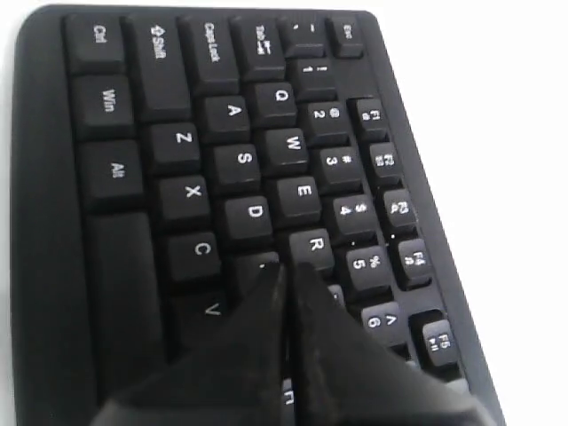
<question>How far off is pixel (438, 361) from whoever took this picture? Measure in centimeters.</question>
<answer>14.7</answer>
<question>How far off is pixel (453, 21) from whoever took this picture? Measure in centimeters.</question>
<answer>23.8</answer>
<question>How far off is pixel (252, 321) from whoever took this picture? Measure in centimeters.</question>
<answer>8.3</answer>
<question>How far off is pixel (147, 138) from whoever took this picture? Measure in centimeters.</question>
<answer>14.4</answer>
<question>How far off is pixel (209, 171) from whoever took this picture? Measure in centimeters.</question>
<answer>14.7</answer>
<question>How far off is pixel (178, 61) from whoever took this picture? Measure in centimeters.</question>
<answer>15.5</answer>
